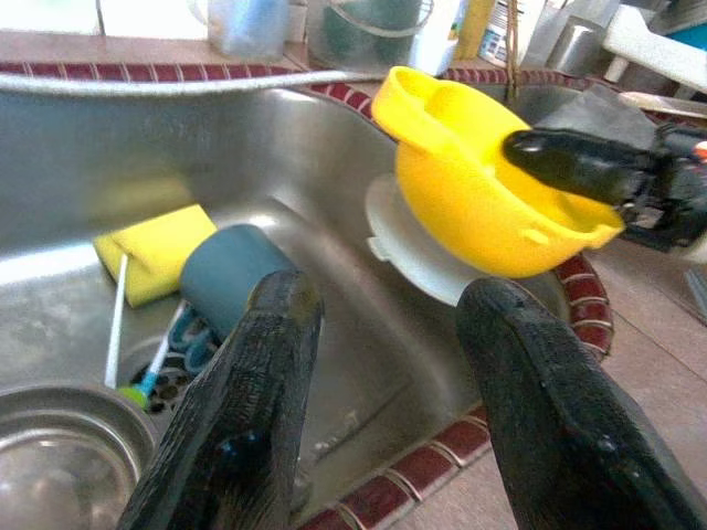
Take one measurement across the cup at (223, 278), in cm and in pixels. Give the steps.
Actual size ≈ 7.6 cm
Endpoints: (195, 308), (265, 236)
Apparent size = √((265 - 195)² + (308 - 236)²) = 100 px
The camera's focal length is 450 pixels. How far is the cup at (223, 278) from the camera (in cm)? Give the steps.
Depth = focal length × actual size / apparent size = 450 × 7.6 / 100 = 34.2 cm
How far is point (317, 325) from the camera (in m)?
0.10
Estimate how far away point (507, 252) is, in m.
0.20
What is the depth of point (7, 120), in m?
0.28
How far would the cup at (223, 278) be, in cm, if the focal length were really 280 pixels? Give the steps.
Depth = focal length × actual size / apparent size = 280 × 7.6 / 100 = 21.3 cm
